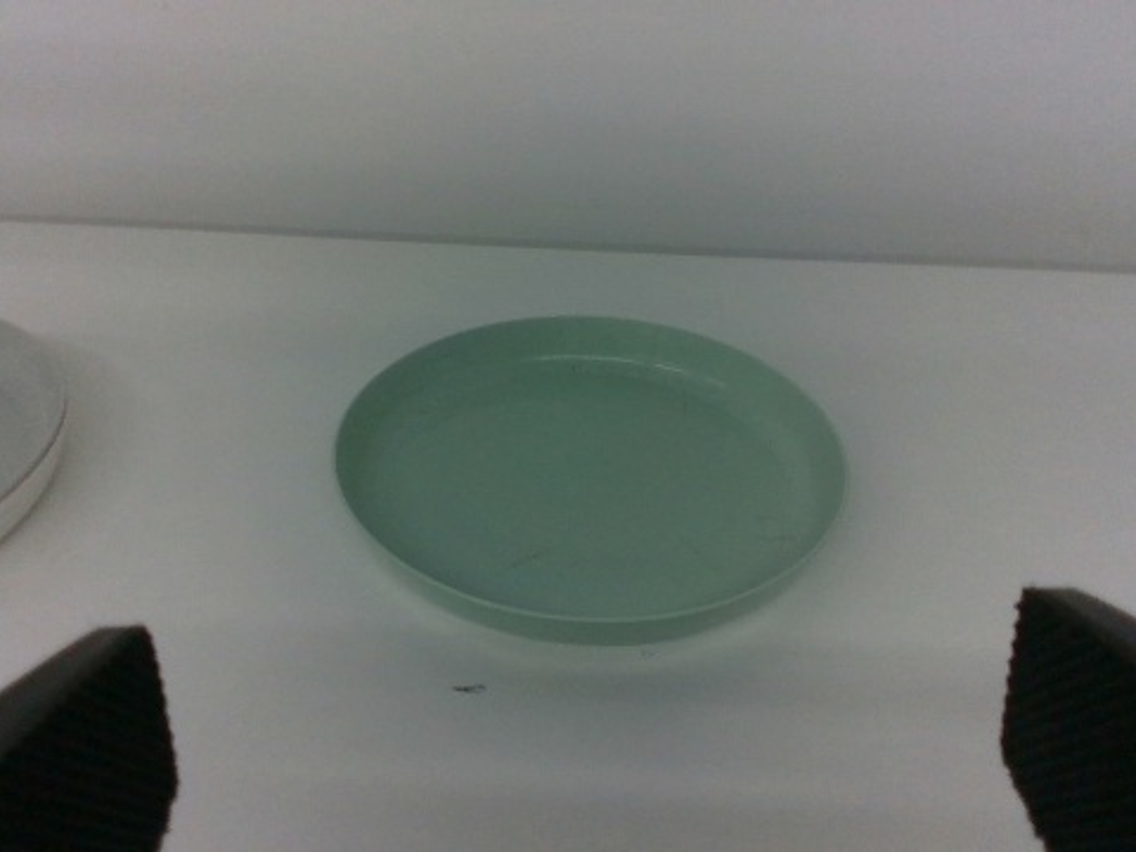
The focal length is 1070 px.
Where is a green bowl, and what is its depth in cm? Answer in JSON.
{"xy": [588, 474], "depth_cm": 41.5}
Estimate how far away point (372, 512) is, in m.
0.39
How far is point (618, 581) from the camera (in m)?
0.37
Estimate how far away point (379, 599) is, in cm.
35.7
